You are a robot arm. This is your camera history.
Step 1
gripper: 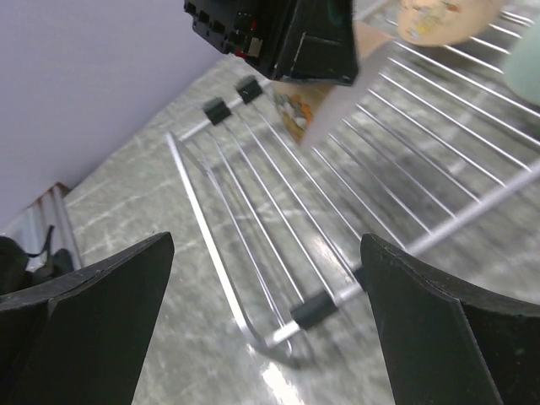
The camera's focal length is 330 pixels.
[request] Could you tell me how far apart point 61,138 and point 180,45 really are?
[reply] 29cm.
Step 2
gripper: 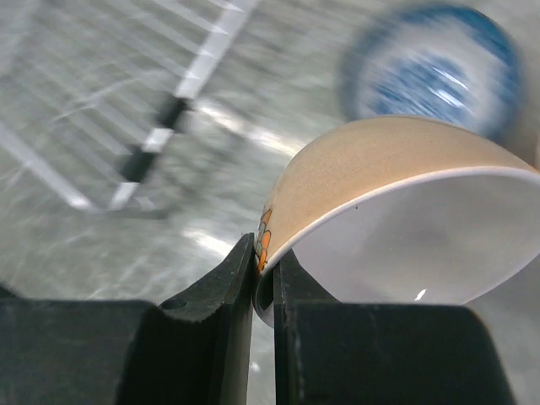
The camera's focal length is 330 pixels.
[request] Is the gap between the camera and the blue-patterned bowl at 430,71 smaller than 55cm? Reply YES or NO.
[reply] YES.
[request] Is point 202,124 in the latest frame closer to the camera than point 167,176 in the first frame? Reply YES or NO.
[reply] YES.
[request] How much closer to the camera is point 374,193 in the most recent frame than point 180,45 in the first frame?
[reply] 56cm.
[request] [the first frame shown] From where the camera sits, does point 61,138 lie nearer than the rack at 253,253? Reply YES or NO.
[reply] NO.
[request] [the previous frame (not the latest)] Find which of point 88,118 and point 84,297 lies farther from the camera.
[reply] Point 88,118.
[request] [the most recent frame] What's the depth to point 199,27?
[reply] 35cm.
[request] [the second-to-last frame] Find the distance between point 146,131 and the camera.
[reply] 62cm.
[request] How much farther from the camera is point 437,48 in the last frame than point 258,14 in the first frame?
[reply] 10cm.
